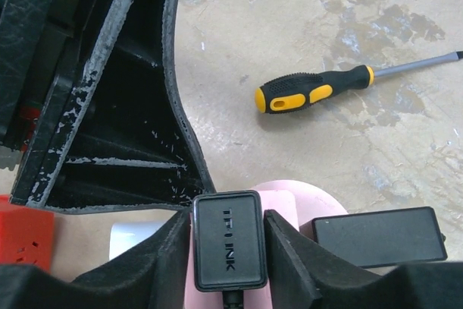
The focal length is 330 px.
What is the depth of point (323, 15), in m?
0.32
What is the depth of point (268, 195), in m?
0.17
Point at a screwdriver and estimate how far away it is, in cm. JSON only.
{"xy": [295, 91], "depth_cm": 25.7}
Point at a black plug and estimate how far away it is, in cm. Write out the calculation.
Pixel: (230, 266)
Edge pixels: (195, 265), (266, 263)
Span in the image = √((266 − 195)² + (265 − 263)²) = 71 px
Actual span ≈ 2.5 cm
Depth = focal length × actual span ÷ span in the image = 330 × 2.5 ÷ 71 = 11.6 cm
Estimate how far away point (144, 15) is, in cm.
9.0
